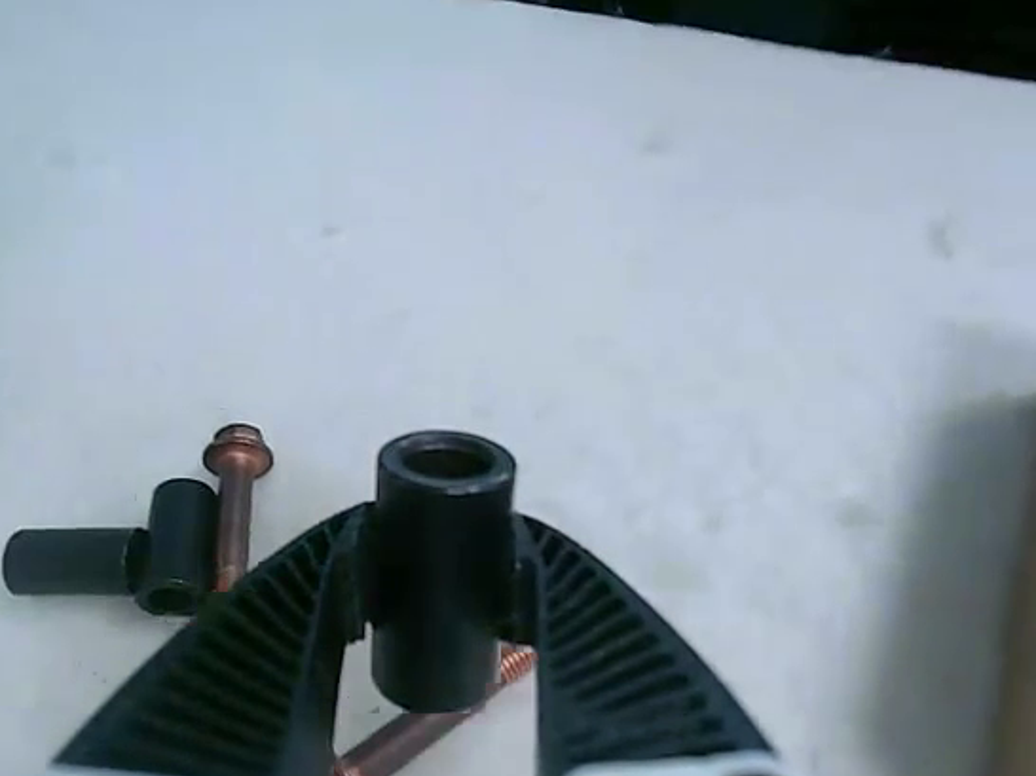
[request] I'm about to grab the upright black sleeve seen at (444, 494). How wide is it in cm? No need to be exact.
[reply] 2 cm wide.
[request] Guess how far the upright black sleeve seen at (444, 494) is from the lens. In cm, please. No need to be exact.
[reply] The upright black sleeve seen at (444, 494) sits about 12 cm away.
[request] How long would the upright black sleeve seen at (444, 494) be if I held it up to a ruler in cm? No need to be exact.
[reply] It comes to about 4 cm.
